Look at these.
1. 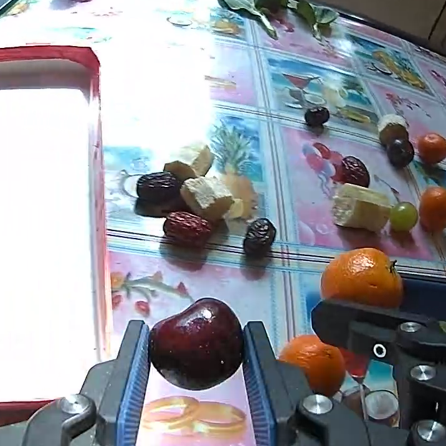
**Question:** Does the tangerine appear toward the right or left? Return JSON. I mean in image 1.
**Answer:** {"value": "right"}

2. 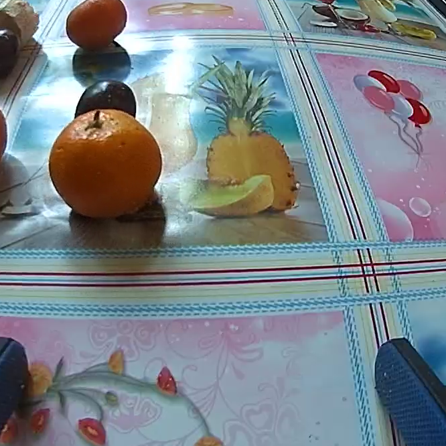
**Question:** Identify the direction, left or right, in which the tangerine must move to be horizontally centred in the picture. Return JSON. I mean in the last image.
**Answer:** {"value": "right"}

